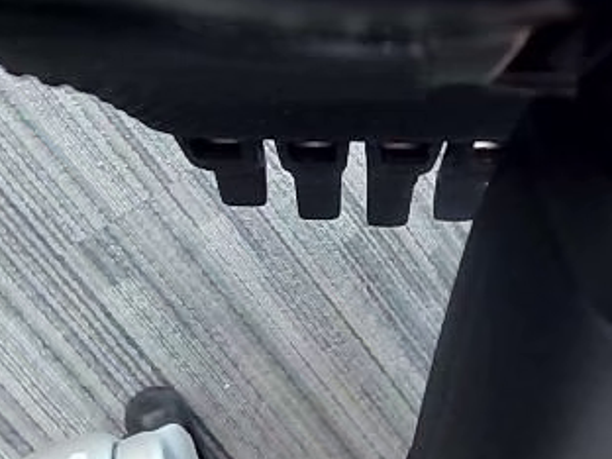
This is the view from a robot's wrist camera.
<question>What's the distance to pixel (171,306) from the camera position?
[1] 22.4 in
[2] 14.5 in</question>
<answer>1</answer>
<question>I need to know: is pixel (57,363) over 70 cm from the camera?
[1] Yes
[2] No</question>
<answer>2</answer>
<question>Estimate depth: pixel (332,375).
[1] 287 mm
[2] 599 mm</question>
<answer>2</answer>
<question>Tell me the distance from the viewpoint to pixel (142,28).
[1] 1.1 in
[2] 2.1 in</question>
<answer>2</answer>
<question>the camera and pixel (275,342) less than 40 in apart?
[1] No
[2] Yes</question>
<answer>2</answer>
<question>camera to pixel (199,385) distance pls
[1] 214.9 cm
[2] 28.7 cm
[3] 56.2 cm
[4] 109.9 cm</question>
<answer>3</answer>
